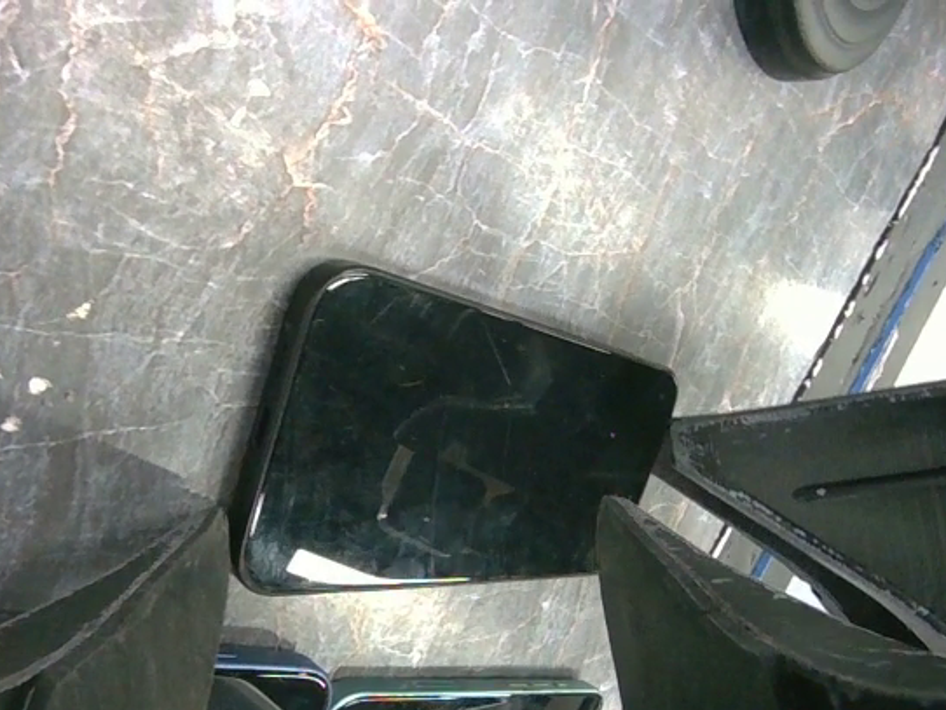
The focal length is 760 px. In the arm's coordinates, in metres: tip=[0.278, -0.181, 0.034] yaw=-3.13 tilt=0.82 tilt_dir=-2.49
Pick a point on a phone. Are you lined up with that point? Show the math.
Phone: pixel (452, 426)
Where the gripper would land if it went straight down: (363, 477)
Error right in the image ~ 0.026 m
Error up in the image ~ 0.005 m
Image right, in the arm's axes = (cos(yaw), sin(yaw)) = (cos(-3.13), sin(-3.13)) = (-1.000, -0.012)
Image up, in the arm's axes = (-sin(yaw), cos(yaw)) = (0.012, -1.000)
Move = error right * image right + error up * image up = 0.026 * (-1.000, -0.012) + 0.005 * (0.012, -1.000) = (-0.026, -0.005) m
New position = tip + move = (0.278, -0.181) + (-0.026, -0.005) = (0.252, -0.186) m
Length of the move = sqrt((-0.026)**2 + (-0.005)**2) = 0.026 m
Lined up (within 0.02 m)? 0.026 >= 0.02, so no
